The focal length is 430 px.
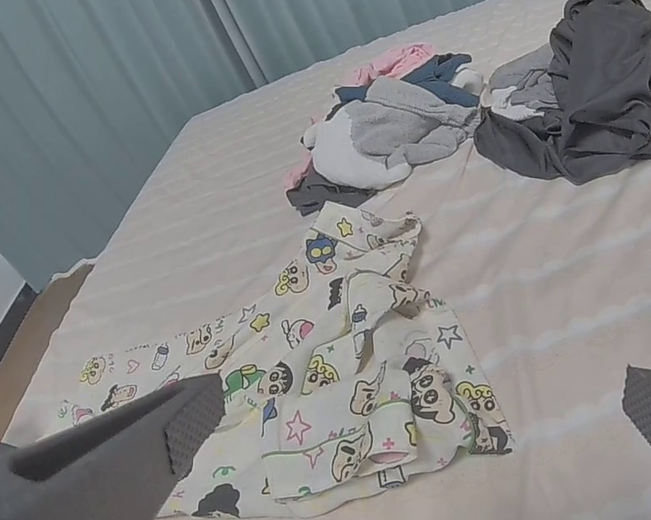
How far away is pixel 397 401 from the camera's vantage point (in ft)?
0.999

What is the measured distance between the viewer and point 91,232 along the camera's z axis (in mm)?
2041

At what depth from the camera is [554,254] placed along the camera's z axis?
15.76 inches

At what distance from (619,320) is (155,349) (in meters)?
0.557

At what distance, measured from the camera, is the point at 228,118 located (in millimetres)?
1305

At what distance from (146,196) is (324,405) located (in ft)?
3.000

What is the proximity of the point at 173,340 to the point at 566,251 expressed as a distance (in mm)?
501

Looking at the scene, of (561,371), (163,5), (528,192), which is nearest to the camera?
(561,371)

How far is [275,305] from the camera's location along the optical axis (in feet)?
1.700

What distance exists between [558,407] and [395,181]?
15.60 inches

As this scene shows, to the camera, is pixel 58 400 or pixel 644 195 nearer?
pixel 644 195

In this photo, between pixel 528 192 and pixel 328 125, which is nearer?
pixel 528 192

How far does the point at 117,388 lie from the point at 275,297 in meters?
0.267

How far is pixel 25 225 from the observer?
196.2cm

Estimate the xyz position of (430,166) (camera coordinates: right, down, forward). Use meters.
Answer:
(0.156, -0.137, 0.617)

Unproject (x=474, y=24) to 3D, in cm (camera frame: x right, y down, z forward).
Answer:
(39.8, -64.4, 100.9)

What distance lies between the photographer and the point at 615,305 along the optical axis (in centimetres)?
32.9

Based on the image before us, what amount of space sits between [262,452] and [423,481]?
13.4 centimetres

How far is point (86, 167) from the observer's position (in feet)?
5.911

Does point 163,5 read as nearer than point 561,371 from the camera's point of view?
No

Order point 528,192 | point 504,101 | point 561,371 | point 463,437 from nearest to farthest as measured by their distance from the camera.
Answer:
point 463,437 → point 561,371 → point 528,192 → point 504,101

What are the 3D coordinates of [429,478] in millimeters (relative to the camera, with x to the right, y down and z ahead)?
(74, 172, 318)

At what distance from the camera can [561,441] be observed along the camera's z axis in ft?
0.932
